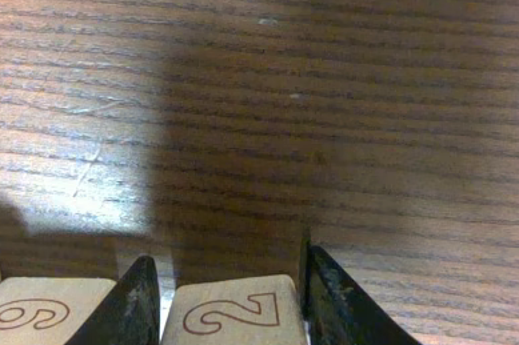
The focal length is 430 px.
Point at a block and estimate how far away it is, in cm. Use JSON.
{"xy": [235, 331], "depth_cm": 8.3}
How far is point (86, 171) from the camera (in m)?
0.10
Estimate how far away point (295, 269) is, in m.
0.10
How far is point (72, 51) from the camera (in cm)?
9.8
